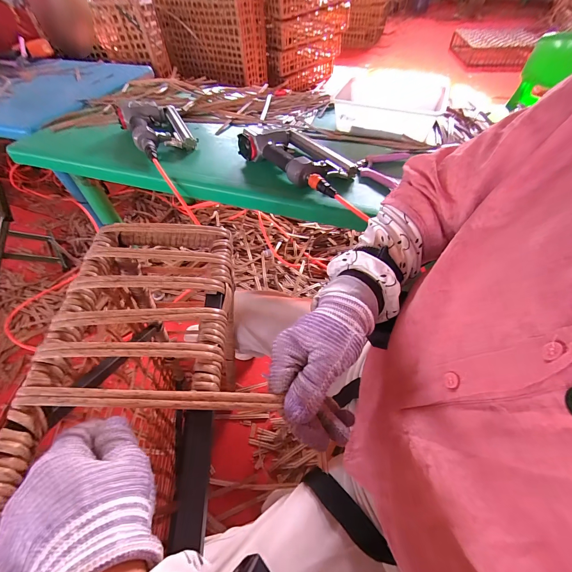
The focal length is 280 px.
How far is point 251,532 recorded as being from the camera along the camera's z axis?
36.0 centimetres

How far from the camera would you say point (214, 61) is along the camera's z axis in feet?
5.66

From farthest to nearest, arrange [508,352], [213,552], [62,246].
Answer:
[62,246] → [213,552] → [508,352]

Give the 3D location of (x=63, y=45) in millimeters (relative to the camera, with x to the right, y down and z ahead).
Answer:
(-1284, -1393, 1615)

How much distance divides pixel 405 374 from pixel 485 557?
0.11m

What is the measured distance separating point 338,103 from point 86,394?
0.77 m

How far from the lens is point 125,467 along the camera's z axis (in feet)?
0.52

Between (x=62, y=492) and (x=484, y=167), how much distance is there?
0.35 m

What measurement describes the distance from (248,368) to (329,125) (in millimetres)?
730

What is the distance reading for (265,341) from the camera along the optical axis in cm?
47.2

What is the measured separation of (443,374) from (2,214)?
4.261 feet

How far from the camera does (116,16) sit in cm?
153.3

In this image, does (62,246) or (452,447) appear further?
(62,246)

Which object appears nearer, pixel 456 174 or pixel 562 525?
pixel 562 525

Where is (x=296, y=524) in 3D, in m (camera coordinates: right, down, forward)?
(0.013, 0.292, 0.341)

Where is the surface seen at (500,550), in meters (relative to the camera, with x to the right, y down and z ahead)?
(0.095, 0.117, 0.124)

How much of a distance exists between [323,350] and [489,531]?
0.395 ft

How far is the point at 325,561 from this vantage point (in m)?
0.31

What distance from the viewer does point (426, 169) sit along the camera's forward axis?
11.25 inches

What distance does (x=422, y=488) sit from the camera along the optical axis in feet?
0.57

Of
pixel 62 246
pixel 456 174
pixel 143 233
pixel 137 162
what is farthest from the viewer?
pixel 62 246

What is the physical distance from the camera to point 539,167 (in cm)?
19.2

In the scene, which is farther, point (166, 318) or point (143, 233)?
point (143, 233)
